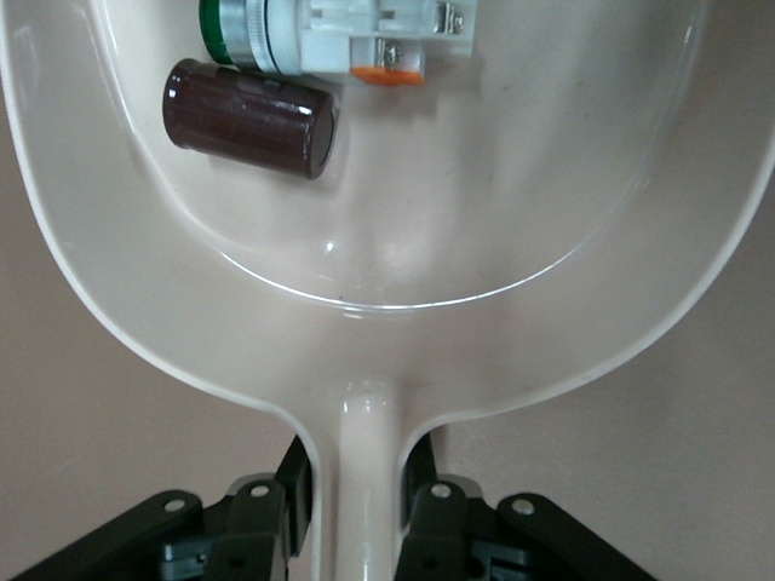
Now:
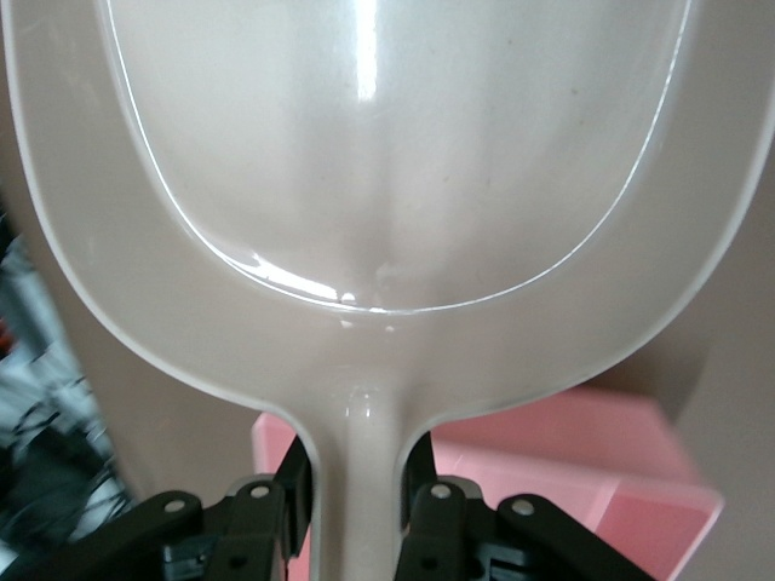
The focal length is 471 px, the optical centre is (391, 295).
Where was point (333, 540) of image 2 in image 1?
moved
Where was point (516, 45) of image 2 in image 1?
out of view
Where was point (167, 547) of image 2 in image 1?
on the gripper
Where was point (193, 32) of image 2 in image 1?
out of view
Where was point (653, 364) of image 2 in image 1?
out of view
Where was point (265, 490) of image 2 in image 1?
on the gripper
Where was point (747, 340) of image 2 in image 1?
out of view
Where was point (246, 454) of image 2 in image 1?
out of view
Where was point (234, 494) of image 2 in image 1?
on the gripper
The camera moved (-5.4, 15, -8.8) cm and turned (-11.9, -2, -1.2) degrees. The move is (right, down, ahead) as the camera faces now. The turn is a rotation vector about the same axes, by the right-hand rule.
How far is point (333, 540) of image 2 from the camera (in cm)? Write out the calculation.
Match in image 1: it moved, so can't triangulate
Depth by eye ≈ 13.1 cm
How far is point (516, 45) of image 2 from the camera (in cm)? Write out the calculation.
Match in image 1: out of view, so can't triangulate
Depth by eye ≈ 16.9 cm
